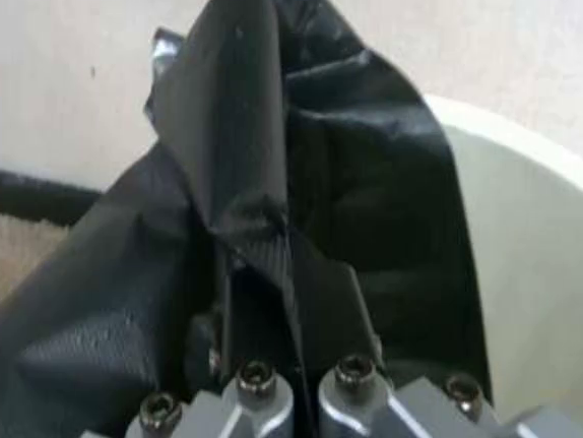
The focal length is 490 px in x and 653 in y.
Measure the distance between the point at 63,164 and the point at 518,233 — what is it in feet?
1.401

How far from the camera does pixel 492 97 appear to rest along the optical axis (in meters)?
0.367

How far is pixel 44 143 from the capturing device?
0.475m

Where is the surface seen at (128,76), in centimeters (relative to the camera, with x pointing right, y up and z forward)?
(-14.1, 9.2, 40.8)

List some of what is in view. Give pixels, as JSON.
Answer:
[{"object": "trash bag", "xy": [266, 141]}]

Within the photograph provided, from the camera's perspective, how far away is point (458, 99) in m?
0.370

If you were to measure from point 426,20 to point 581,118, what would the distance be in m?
0.126

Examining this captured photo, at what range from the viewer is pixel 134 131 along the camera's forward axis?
17.57 inches

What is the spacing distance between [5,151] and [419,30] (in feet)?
1.378

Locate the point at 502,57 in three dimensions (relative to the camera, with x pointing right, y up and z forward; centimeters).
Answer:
(14.3, 8.3, 34.6)

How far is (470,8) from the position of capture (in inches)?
12.98

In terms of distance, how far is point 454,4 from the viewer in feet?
1.083

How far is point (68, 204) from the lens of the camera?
519mm

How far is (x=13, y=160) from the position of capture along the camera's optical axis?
497mm
